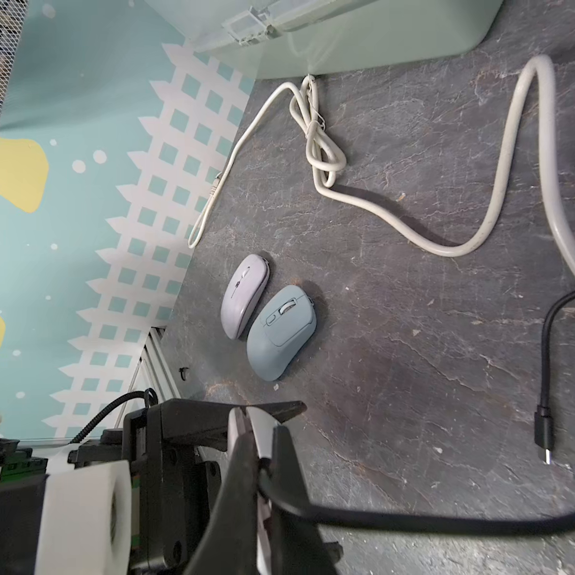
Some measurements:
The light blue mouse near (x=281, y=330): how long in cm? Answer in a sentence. I'd guess 9.9 cm.
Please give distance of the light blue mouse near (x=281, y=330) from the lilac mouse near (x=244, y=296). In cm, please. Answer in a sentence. The distance is about 9.7 cm.
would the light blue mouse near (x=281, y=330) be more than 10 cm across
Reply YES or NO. NO
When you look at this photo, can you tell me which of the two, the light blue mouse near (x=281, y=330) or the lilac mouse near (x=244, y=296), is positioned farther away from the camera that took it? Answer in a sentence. I think the lilac mouse.
